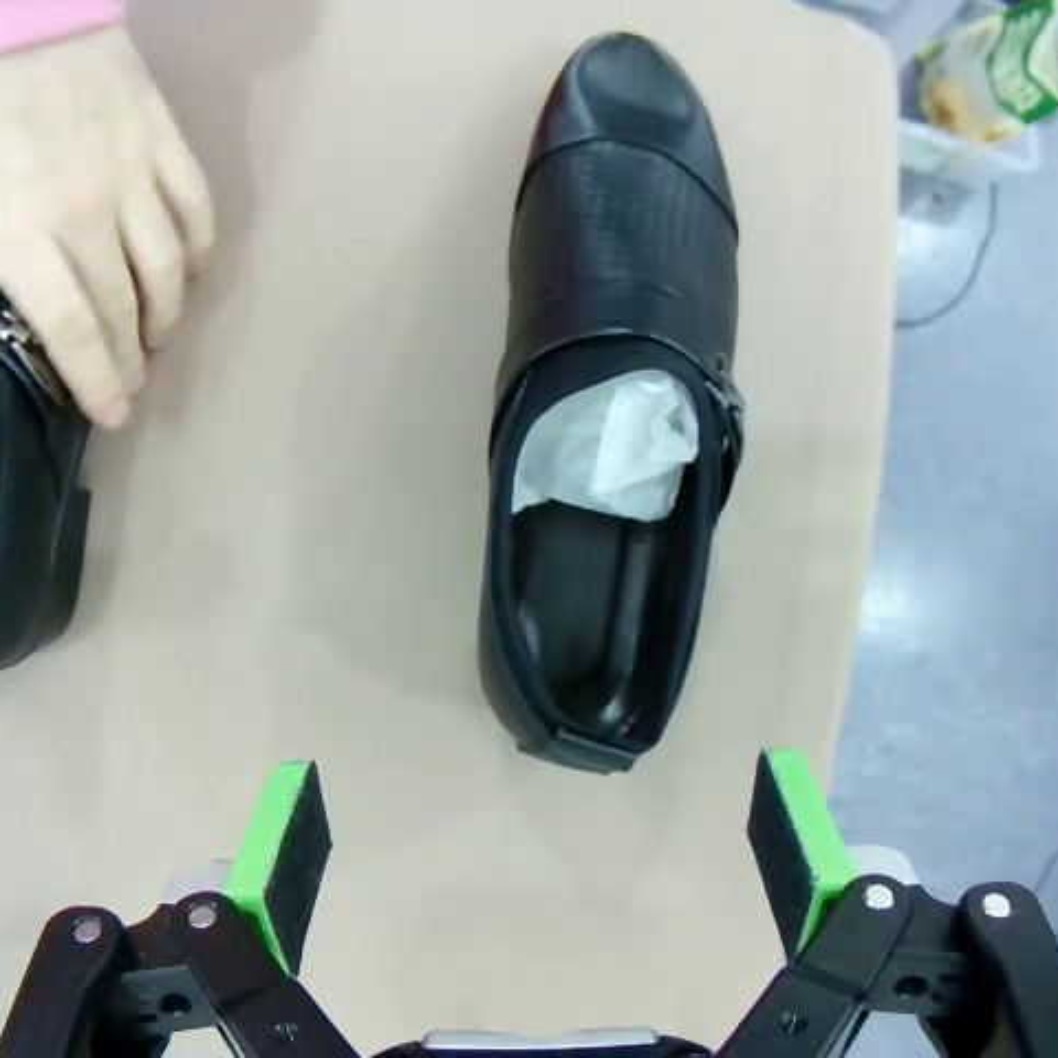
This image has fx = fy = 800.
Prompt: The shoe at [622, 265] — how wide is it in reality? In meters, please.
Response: 0.071 m.

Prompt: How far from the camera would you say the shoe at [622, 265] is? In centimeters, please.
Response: 22.6 cm.

